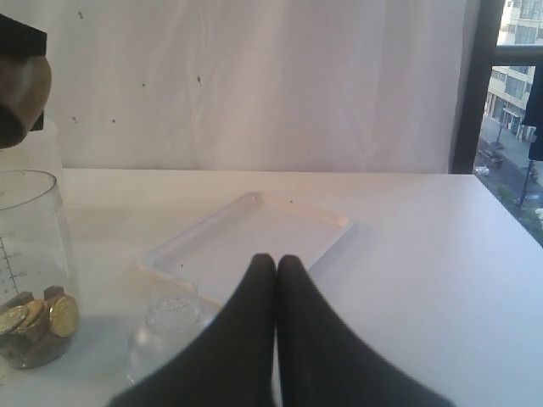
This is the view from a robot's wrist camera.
Is the gold embossed disc at (x=63, y=314) less wide than 70 millimetres? True or false?
True.
With respect to the gold embossed disc at (x=63, y=314), is the white tray at (x=209, y=254) on the right or the left as seen in the photo?
Right.
quick one: does the white tray at (x=209, y=254) move right or left to get to the measuring cup at (x=38, y=273)?
Left.
To end up at the measuring cup at (x=38, y=273), does the white tray at (x=209, y=254) have to move farther from the camera or closer to it?
Closer.
